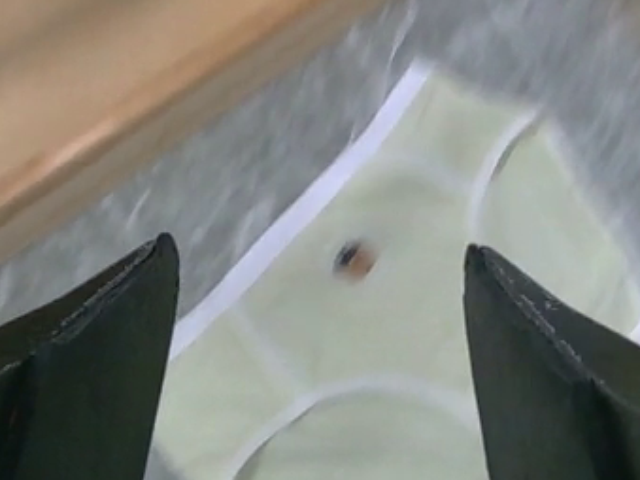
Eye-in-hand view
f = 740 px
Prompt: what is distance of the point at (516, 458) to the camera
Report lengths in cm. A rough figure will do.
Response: 11 centimetres

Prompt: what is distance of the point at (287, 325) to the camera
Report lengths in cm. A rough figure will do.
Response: 43 centimetres

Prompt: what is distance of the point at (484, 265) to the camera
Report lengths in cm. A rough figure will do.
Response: 13 centimetres

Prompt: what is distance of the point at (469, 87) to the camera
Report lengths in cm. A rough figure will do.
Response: 49 centimetres

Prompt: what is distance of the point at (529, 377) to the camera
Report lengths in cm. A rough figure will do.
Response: 10 centimetres

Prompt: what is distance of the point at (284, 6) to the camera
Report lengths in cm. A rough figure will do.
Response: 46 centimetres

